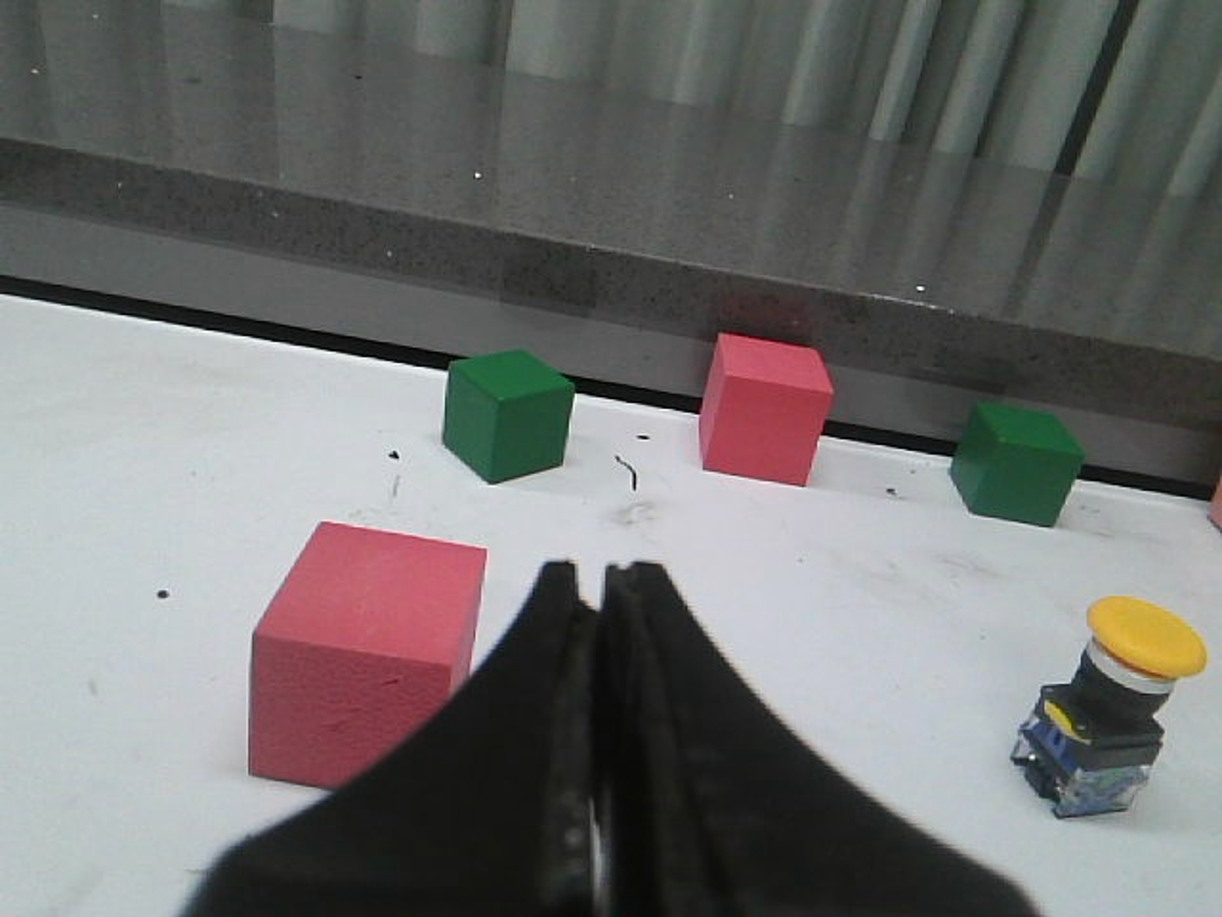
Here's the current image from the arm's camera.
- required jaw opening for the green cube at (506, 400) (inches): 2.5
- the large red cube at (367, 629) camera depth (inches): 10.9
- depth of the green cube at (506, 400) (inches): 17.9
